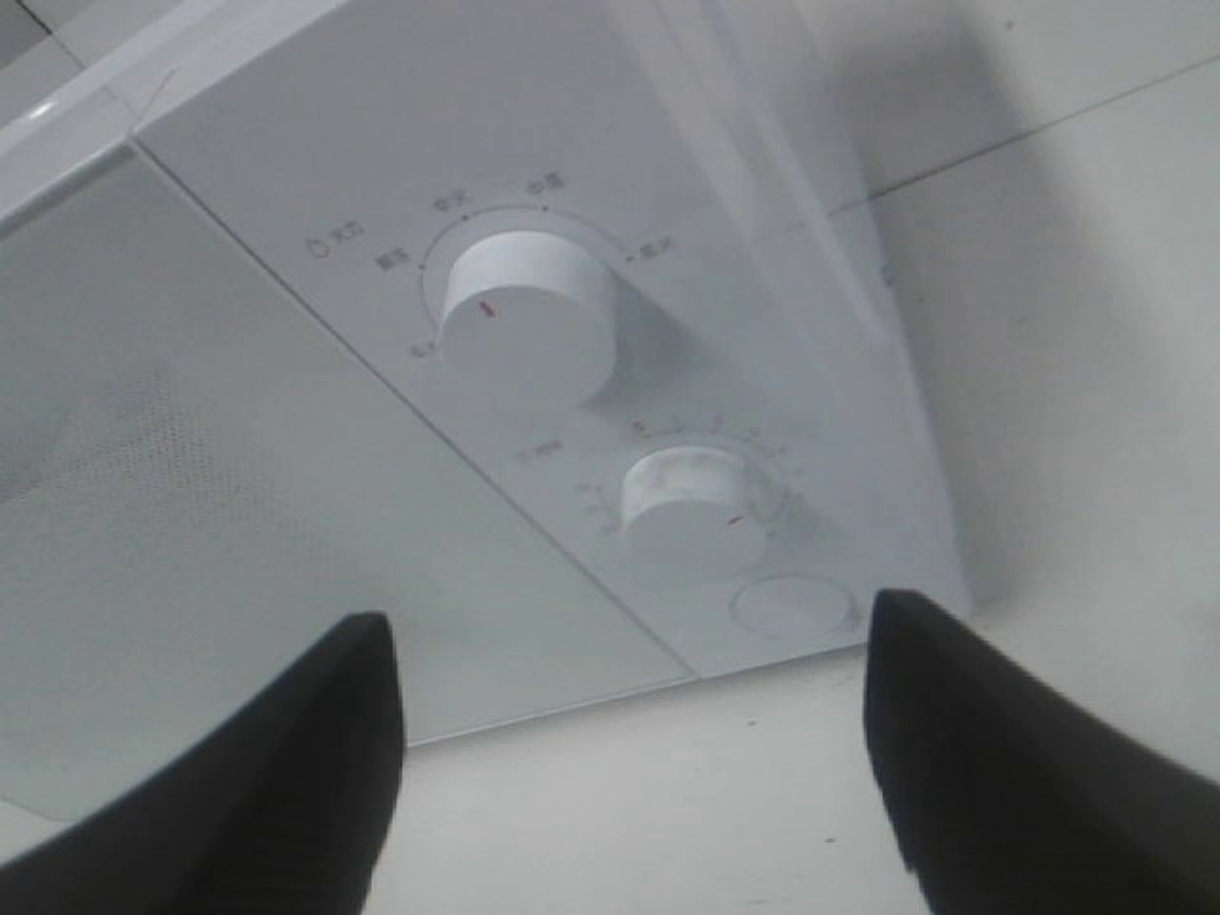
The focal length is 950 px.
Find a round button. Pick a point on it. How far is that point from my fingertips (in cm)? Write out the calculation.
Where the fingertips would meet: at (612, 671), depth ≈ 12.0 cm
Round button: at (527, 319), depth ≈ 18.2 cm
Forward = object depth - fingertip depth = 18.2 - 12.0 = 6.2 cm
Right of the fingertips ≈ -1.6 cm
Down from the fingertips ≈ -5.1 cm
Total distance = √(forward² + right² + down²) = √(6.2² + (-1.6)² + (-5.1)²) = 8.2 cm
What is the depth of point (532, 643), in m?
0.300
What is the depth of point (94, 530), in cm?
27.0
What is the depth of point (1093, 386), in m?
0.327
